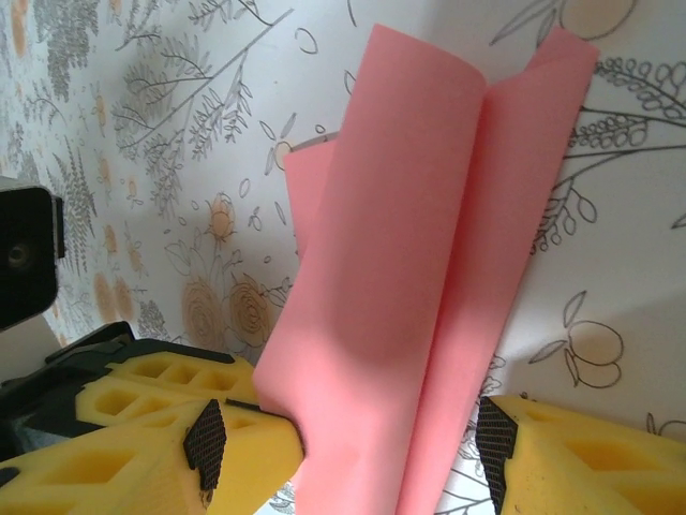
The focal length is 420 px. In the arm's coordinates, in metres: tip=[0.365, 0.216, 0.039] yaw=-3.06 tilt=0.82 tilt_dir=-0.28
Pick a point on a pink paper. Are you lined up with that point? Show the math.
Pink paper: pixel (341, 365)
Spot straight below the gripper: (374, 403)
Offset right in the picture ≈ -0.008 m
Offset up in the picture ≈ 0.008 m
Picture right, in the arm's axes = (cos(yaw), sin(yaw)) = (cos(-3.06), sin(-3.06)) = (-0.997, -0.082)
Picture up, in the arm's axes = (-sin(yaw), cos(yaw)) = (0.082, -0.997)
Move = offset right × picture right + offset up × picture up = -0.008 × (-0.997, -0.082) + 0.008 × (0.082, -0.997) = (0.009, -0.007) m
Target = tip + move = (0.365, 0.216) + (0.009, -0.007) = (0.374, 0.209) m
Length of the move = √(0.009² + (-0.007)²) = 0.011 m
Lined up (within 0.02 m)? 0.011 < 0.02, so yes
